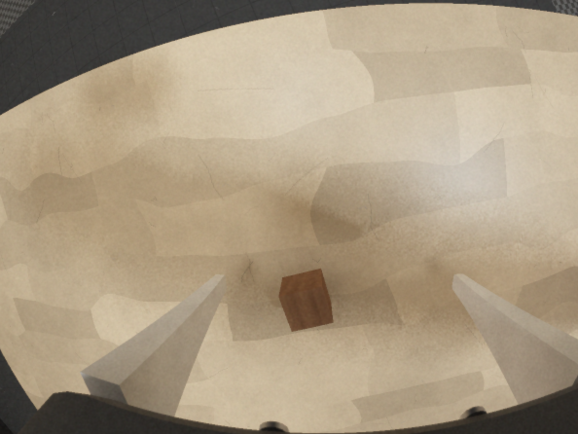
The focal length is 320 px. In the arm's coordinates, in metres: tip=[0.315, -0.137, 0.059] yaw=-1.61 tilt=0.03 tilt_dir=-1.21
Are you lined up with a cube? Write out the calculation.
Cube: pixel (306, 300)
Where the gripper would land: (333, 238)
Error right in the picture ≈ -0.016 m
Error up in the picture ≈ -0.028 m
Picture right, in the arm's axes = (cos(yaw), sin(yaw)) = (cos(-1.61), sin(-1.61)) = (-0.039, -0.999)
Picture up, in the arm's axes = (-sin(yaw), cos(yaw)) = (0.999, -0.039)
Move = error right * picture right + error up * picture up = -0.016 * (-0.039, -0.999) + (-0.028) * (0.999, -0.039) = (-0.027, 0.017) m
Target = tip + move = (0.315, -0.137) + (-0.027, 0.017) = (0.288, -0.120) m
Distance to move = sqrt((-0.027)^2 + 0.017^2) = 0.032 m
Lined up (within 0.02 m)? 0.032 >= 0.02, so no
